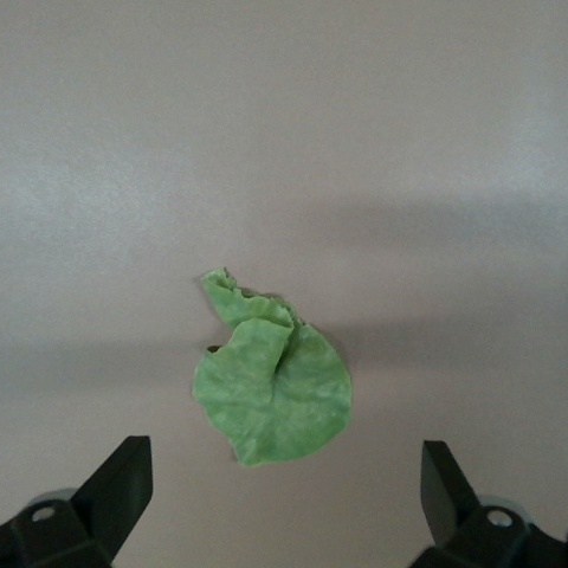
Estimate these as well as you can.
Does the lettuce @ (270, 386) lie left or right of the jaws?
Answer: With the gripper as reference, the lettuce @ (270, 386) sits to the left.
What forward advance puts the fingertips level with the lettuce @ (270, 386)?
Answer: The approach-axis offset between the TCP and the lettuce @ (270, 386) is 15.2 centimetres.
